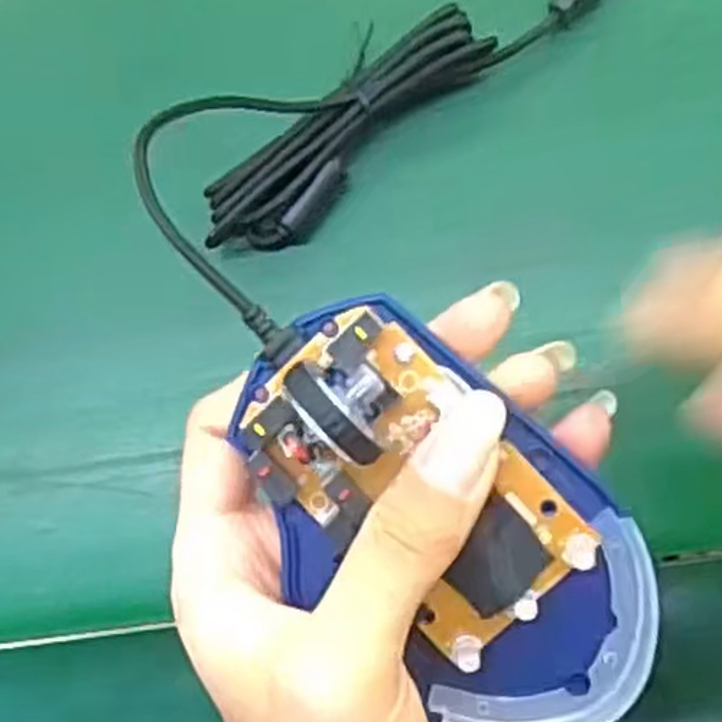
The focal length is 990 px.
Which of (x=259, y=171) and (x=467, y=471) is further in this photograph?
(x=259, y=171)

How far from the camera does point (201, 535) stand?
0.233 metres

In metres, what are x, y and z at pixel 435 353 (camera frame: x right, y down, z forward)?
(0.017, -0.002, 0.229)

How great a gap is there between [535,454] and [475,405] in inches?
0.92

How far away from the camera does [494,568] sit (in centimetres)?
22.6

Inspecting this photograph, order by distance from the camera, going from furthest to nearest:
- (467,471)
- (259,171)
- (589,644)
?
(259,171), (589,644), (467,471)

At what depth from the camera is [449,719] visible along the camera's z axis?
0.233 metres

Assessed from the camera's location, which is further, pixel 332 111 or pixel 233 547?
pixel 332 111

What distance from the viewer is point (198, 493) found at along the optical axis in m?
0.240

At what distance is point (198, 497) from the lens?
0.239 metres

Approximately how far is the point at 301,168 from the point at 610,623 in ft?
0.538

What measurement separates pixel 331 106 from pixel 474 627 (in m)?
0.166

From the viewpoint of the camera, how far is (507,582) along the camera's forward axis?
0.742 ft

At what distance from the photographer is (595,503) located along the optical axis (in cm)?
23.0

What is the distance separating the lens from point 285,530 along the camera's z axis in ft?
0.765

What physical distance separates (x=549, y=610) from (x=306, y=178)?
153 mm

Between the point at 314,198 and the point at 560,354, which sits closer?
the point at 560,354

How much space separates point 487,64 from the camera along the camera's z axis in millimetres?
319

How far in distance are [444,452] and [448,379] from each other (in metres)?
0.021

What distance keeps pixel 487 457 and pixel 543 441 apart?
21mm

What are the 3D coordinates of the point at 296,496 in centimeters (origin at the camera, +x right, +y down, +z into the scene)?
(-1.5, 3.1, 22.7)

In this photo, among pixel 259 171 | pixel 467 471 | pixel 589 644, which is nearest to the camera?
pixel 467 471

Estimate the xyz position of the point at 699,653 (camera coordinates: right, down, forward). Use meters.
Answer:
(0.114, 0.099, 0.334)
